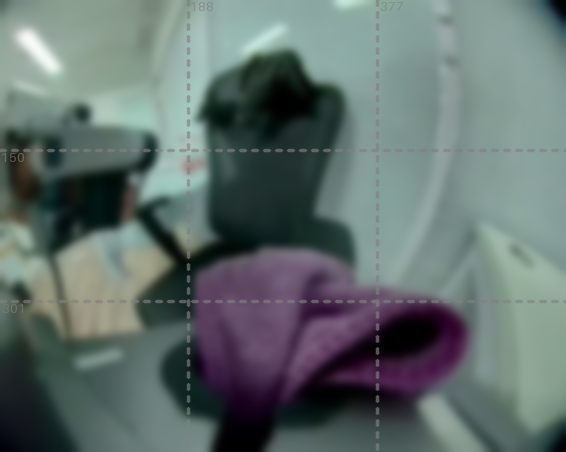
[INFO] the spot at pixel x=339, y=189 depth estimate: 51.8cm
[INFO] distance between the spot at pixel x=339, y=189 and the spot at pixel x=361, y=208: 9.6cm
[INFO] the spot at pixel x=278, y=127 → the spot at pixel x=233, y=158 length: 19.6cm
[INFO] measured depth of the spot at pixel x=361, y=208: 48.6cm
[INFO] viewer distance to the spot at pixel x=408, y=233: 39.6cm
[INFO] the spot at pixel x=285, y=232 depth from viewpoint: 51.7cm
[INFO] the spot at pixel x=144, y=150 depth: 6.5cm
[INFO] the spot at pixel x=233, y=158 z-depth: 52.5cm
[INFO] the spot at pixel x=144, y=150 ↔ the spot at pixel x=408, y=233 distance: 55.6cm
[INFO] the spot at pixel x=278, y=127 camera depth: 43.6cm
